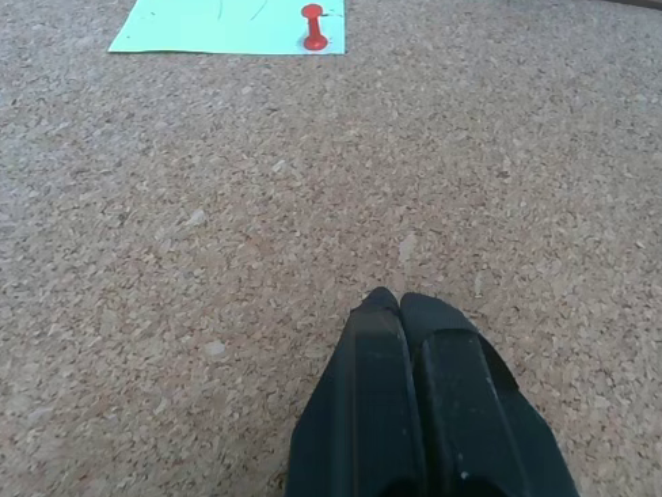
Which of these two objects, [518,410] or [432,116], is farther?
[432,116]

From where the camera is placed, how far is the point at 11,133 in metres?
0.148

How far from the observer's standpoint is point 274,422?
93mm

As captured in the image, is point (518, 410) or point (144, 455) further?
point (144, 455)

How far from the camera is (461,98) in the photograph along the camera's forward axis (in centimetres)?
15.5

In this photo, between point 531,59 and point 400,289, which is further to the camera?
point 531,59

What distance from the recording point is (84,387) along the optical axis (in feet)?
0.323

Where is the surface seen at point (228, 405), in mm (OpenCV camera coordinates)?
(-18, 28, 96)

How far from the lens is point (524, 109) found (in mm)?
151

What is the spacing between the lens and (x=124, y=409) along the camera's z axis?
0.314 feet

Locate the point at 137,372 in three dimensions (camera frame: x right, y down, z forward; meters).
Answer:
(-0.036, 0.023, 0.100)

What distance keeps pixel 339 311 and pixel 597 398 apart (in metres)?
0.051

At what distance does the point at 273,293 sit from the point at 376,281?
22mm

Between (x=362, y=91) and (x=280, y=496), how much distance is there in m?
0.114

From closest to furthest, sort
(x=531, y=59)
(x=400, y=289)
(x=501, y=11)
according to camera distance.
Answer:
(x=400, y=289) → (x=531, y=59) → (x=501, y=11)

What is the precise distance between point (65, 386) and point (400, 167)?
0.089 meters

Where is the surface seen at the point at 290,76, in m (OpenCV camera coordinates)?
(-0.012, -0.052, 0.164)

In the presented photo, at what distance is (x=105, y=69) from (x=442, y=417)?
154 mm

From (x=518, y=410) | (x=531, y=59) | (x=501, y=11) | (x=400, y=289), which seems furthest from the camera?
(x=501, y=11)

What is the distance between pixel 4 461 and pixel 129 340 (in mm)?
28

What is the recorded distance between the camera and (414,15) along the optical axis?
0.189 meters

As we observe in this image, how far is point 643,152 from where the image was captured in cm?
13.8

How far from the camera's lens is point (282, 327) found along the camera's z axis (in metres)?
0.106
